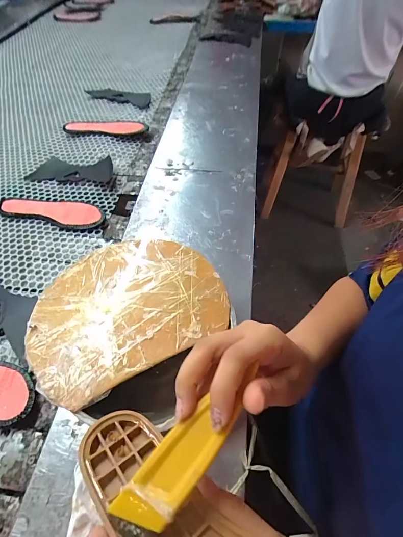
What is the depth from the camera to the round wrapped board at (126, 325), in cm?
38.2
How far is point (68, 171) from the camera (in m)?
0.703
